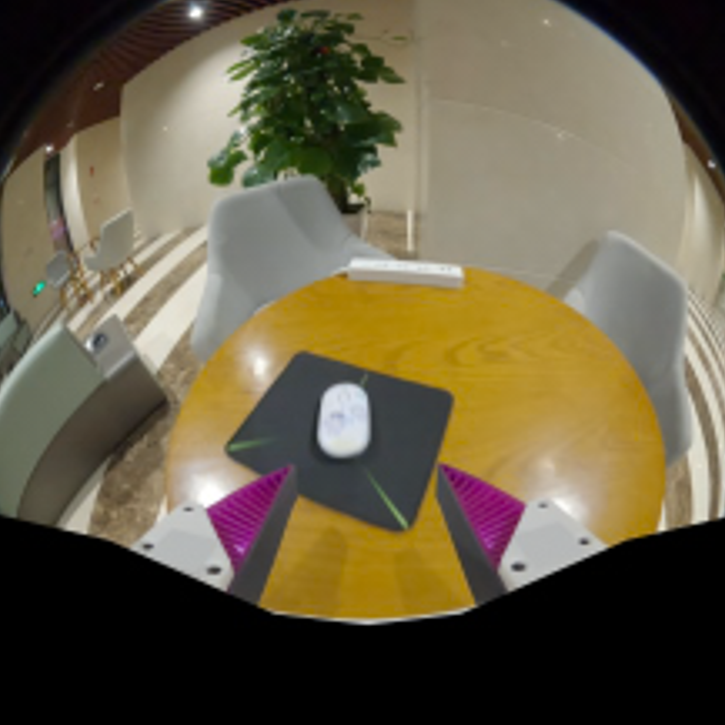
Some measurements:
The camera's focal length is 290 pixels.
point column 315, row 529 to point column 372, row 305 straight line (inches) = 15.4
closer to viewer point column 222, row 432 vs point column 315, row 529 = point column 315, row 529
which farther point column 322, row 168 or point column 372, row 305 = point column 322, row 168
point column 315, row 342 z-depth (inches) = 18.6
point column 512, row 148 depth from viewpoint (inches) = 26.0
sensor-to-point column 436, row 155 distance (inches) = 29.0
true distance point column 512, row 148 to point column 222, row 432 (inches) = 43.0
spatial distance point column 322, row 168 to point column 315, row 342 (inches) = 46.2
